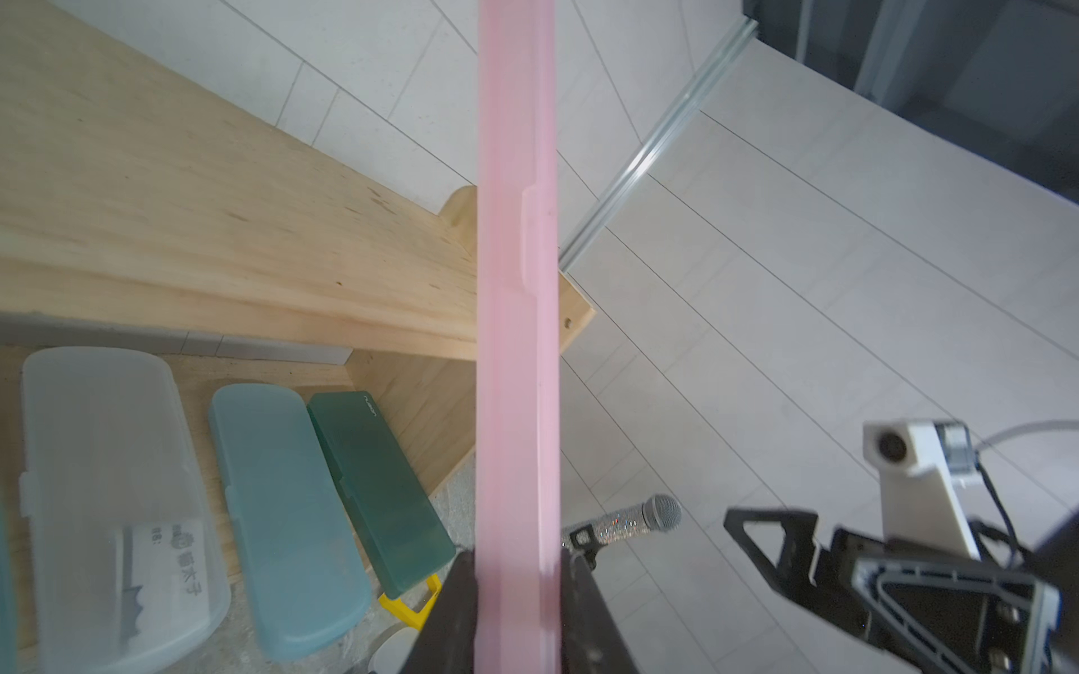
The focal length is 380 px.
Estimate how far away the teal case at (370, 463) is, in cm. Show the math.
Real size: about 19.4 cm
Endpoints: (337, 393), (424, 579)
Apparent size = sqrt((424 - 337)^2 + (579 - 393)^2) = 205 px
Depth = focal length * real size / apparent size = 380 * 19.4 / 205 = 36.0 cm
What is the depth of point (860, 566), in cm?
20.8
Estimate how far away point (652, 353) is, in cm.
72.6
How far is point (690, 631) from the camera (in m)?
0.668
